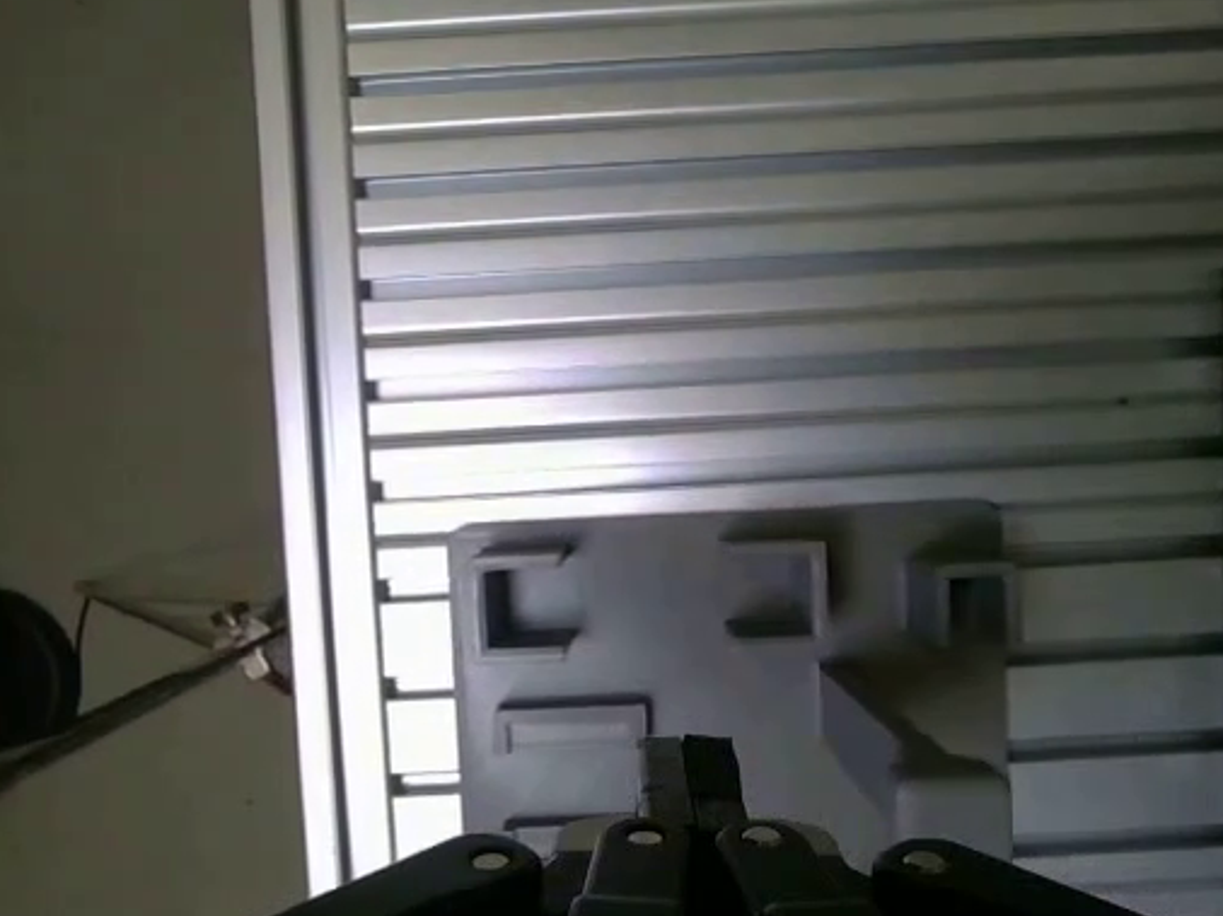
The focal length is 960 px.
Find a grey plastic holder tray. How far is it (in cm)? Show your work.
Location: (748, 646)
Opposite edges: (460, 704), (1003, 676)
Size in the image = sqrt((1003 - 460)^2 + (704 - 676)^2) = 544 px
Actual size ≈ 21.5 cm
Depth = focal length * actual size / size in the image = 960 * 21.5 / 544 = 37.9 cm
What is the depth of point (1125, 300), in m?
0.372
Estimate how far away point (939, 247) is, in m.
0.372
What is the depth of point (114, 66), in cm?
114.3
